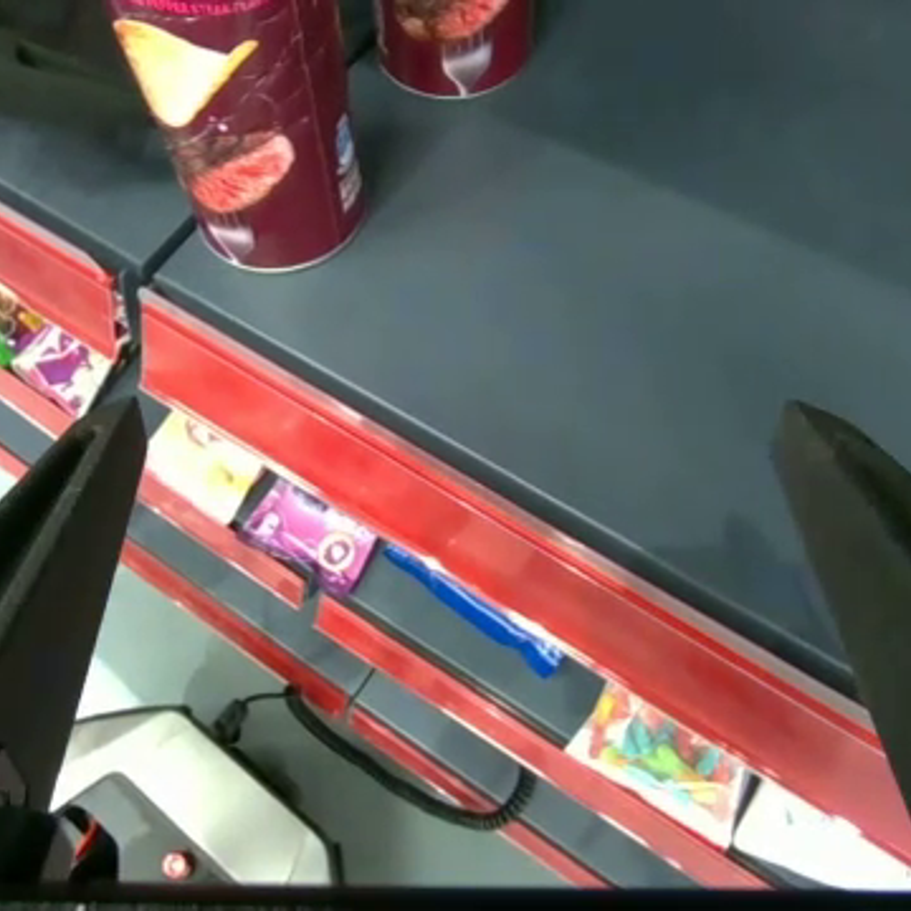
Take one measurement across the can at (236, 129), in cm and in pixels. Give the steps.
Real size ≈ 5.6 cm
Endpoints: (169, 139), (347, 115)
Size in pixels = √((347 − 169)² + (139 − 115)²) = 180 px
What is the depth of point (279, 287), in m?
0.31
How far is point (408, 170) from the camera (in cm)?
33.3
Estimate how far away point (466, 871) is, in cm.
102.1
